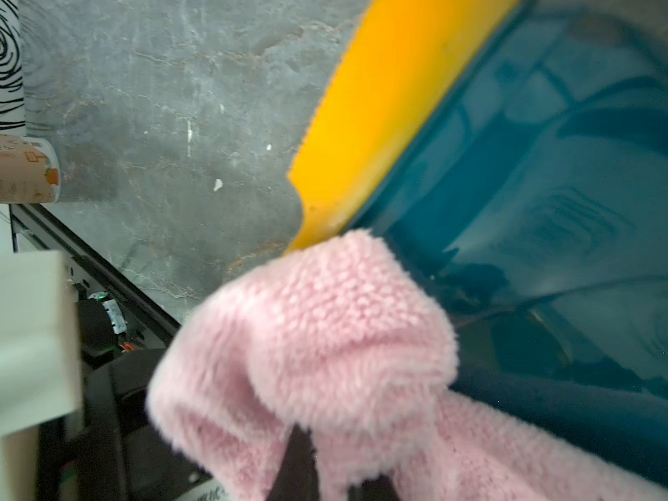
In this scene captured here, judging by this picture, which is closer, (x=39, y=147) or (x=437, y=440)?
(x=437, y=440)

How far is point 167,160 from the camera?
0.786 ft

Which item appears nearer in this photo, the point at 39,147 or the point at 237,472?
the point at 237,472

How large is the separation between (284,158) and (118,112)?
201 mm

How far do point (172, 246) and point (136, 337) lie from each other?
109mm

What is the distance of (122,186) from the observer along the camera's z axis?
279 mm

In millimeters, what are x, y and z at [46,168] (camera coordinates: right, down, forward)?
(-341, -91, 328)

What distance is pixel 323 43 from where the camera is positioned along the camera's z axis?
0.519ft

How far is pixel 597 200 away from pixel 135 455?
20.1cm

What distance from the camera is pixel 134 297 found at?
0.980 feet

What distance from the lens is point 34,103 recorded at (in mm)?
345

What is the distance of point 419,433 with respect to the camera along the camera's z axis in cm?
7.1

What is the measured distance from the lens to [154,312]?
285 mm

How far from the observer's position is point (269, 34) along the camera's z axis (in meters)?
0.173

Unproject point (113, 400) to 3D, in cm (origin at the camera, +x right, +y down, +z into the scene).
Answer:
(-8.9, 5.6, 11.2)

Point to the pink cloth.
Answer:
(316, 330)

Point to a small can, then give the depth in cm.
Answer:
[10, 169], 30.3 cm

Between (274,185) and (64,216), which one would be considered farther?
(64,216)

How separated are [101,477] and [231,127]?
18.7cm
